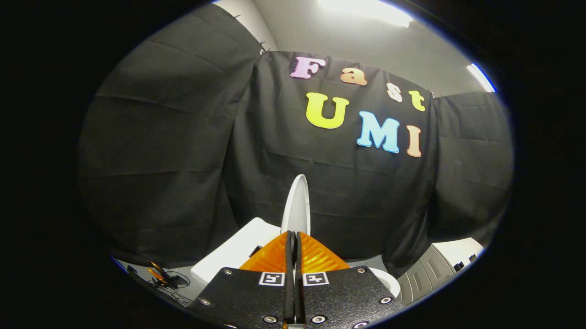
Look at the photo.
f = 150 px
Q1. i need the depth for the spot at x=289, y=82
I need it in millimeters. Tell me briefly.
A1. Looking through the camera, the spot at x=289, y=82 is about 1031 mm away.

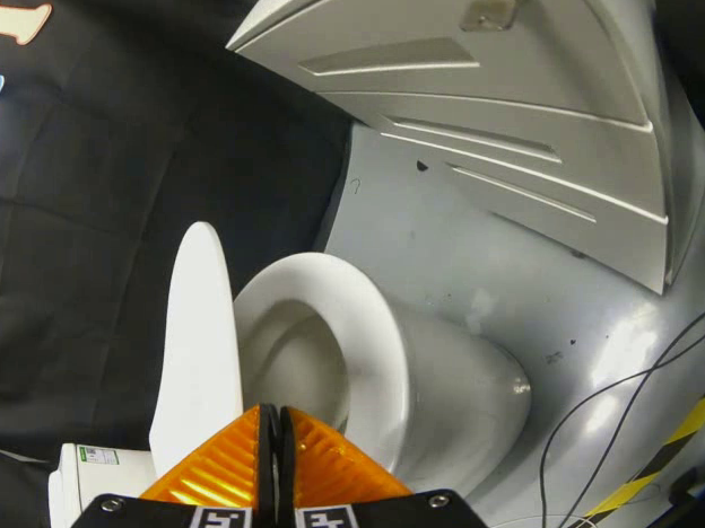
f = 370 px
Q2. i need the depth for the spot at x=107, y=5
I need it in millimeters. Tell me briefly.
A2. Looking through the camera, the spot at x=107, y=5 is about 631 mm away.

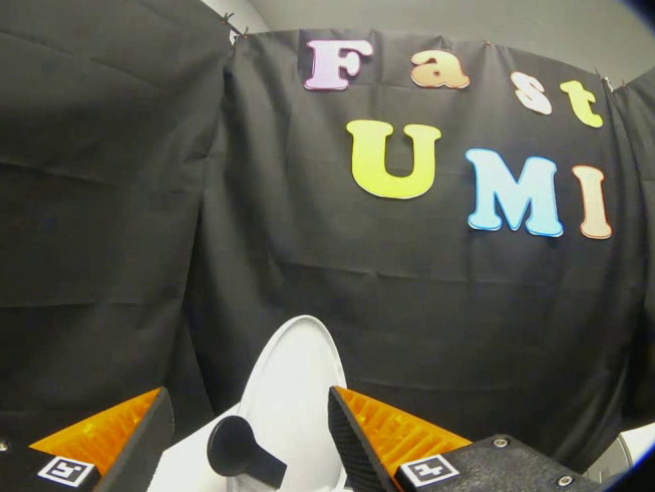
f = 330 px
Q3. i need the depth for the spot at x=423, y=416
I need it in millimeters. Tell me briefly.
A3. Looking through the camera, the spot at x=423, y=416 is about 921 mm away.

